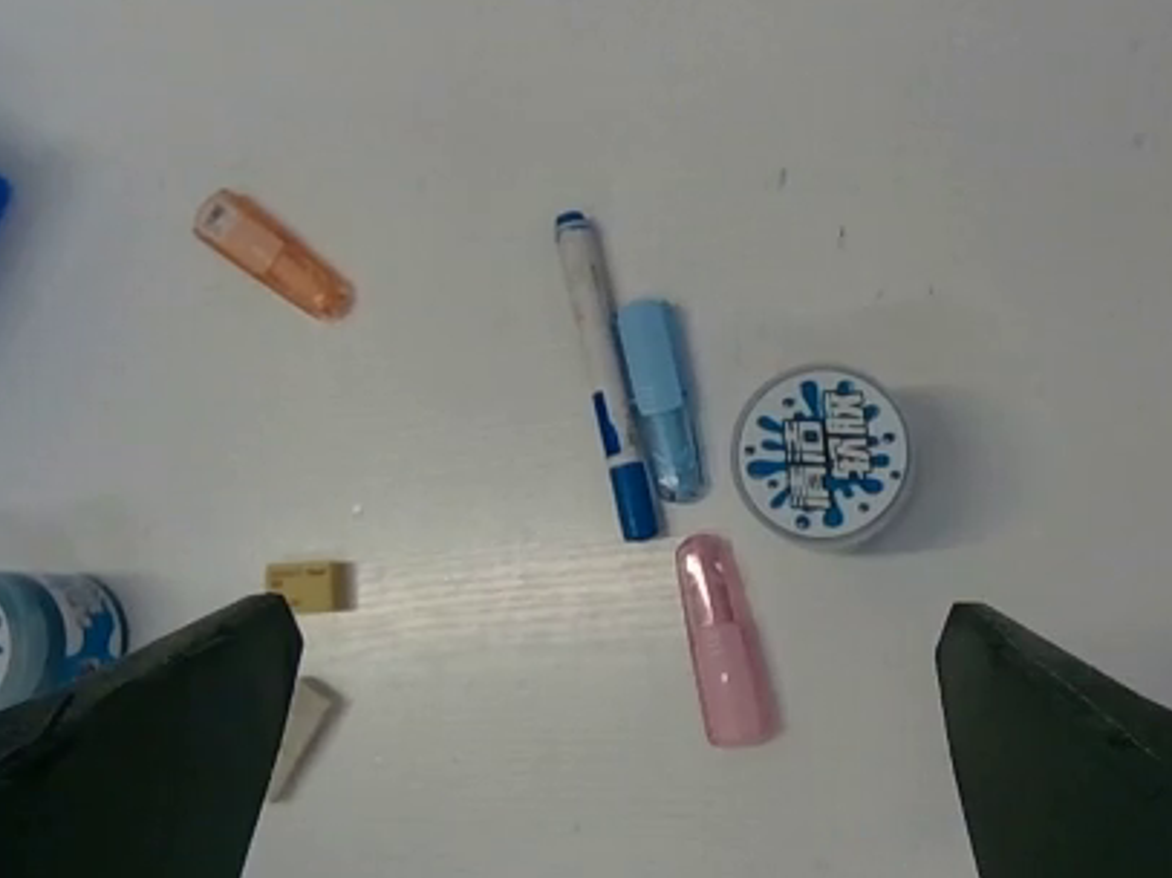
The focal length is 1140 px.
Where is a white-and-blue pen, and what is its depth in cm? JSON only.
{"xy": [581, 252], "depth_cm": 48.3}
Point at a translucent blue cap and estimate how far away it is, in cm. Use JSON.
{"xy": [645, 324], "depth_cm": 47.1}
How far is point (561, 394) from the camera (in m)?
0.491
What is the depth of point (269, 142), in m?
0.537
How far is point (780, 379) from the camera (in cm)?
40.9
